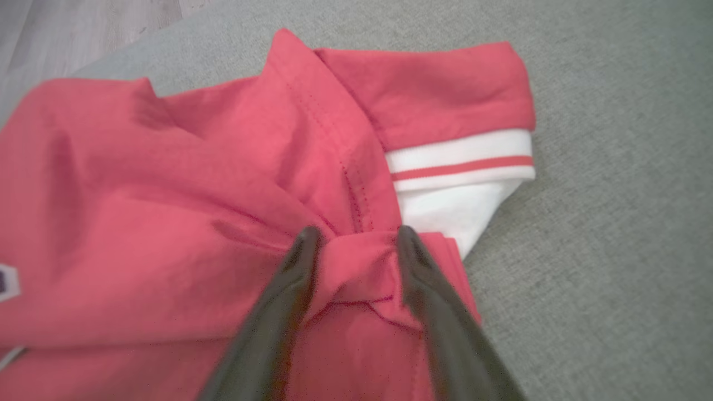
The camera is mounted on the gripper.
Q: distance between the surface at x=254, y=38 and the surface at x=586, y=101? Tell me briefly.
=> The real-world distance between the surface at x=254, y=38 and the surface at x=586, y=101 is approximately 19.1 cm.
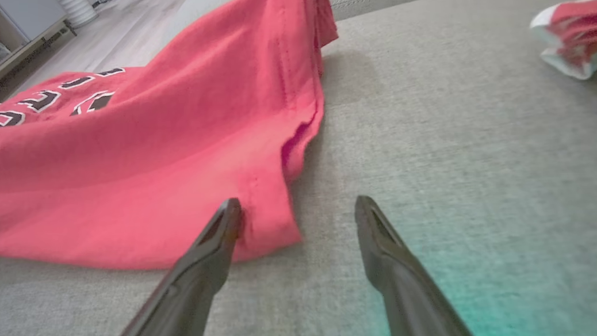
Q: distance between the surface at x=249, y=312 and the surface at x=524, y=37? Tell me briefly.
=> The real-world distance between the surface at x=249, y=312 and the surface at x=524, y=37 is approximately 22.1 cm.
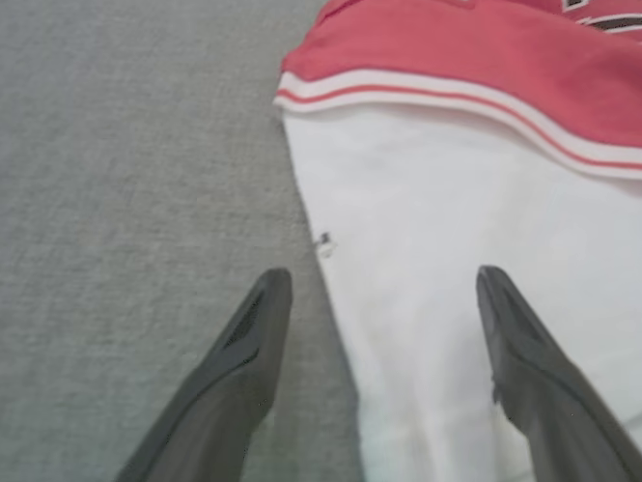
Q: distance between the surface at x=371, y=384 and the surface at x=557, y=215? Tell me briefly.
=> The real-world distance between the surface at x=371, y=384 and the surface at x=557, y=215 is approximately 7.4 cm.
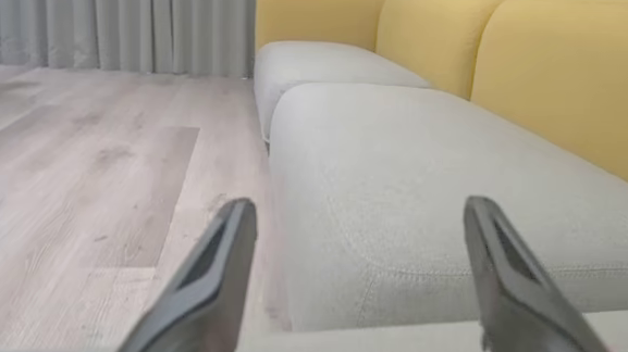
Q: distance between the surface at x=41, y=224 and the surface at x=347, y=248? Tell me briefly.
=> The real-world distance between the surface at x=41, y=224 and the surface at x=347, y=248 is approximately 100.4 cm.
